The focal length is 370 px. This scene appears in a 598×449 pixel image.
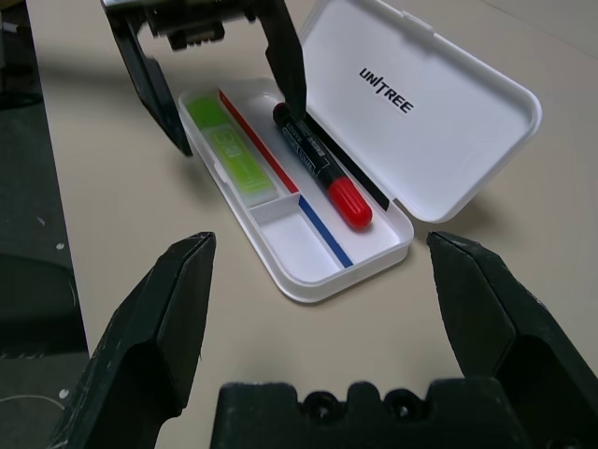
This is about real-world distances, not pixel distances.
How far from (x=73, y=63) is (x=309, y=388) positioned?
1.093 ft

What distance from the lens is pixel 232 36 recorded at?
38.1 cm

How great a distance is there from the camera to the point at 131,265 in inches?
7.65

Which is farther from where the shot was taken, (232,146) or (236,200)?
(232,146)

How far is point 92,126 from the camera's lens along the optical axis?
0.266m

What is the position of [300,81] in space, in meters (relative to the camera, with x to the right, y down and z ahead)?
(0.004, -0.085, 0.218)

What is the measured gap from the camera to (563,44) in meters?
0.453

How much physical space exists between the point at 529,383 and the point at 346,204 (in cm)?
15.4

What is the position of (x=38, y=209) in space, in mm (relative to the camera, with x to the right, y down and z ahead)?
(-850, -53, 1223)

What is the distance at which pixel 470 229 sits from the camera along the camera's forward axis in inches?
9.16

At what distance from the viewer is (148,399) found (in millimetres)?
79

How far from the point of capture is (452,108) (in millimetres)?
213

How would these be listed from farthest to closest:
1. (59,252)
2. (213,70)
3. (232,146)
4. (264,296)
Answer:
(59,252) > (213,70) > (232,146) > (264,296)

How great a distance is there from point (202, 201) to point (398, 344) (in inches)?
5.47

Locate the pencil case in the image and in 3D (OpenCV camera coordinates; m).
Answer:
(411,237), at (0.067, 0.007, 0.209)

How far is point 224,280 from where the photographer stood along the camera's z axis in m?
0.193

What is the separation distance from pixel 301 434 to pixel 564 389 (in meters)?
0.050

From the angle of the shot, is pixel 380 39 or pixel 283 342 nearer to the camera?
pixel 283 342
